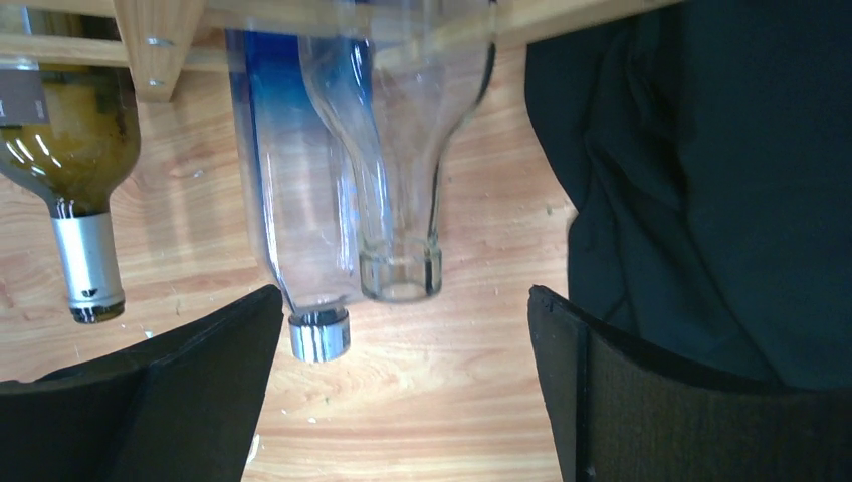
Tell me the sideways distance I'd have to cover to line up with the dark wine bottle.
My estimate is 7.2 in left.
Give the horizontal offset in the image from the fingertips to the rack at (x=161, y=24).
I'd say 2.8 in left.
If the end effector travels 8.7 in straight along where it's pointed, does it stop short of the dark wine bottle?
no
